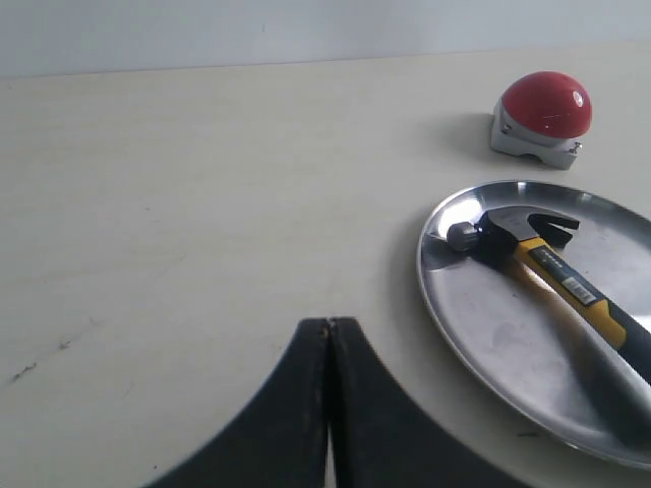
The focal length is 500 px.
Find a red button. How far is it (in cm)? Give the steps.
Pixel: (547, 102)
Endpoints: (540, 133), (555, 72)
Size in the image = √((555 - 540)² + (133 - 72)²) = 63 px
Physical size ≈ 6.9 cm
Depth = focal length × physical size / size in the image = 500 × 6.9 / 63 = 54.8 cm
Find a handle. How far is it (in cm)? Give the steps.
Pixel: (615, 325)
Endpoints: (582, 315), (603, 293)
Size in the image = √((603 - 582)² + (315 - 293)²) = 30 px
Physical size ≈ 2.0 cm
Depth = focal length × physical size / size in the image = 500 × 2.0 / 30 = 33.3 cm
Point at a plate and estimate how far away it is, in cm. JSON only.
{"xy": [510, 327], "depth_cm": 36.5}
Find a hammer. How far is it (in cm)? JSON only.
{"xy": [507, 231], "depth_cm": 40.1}
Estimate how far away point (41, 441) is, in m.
0.272
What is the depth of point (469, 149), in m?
0.533
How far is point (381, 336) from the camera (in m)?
0.348
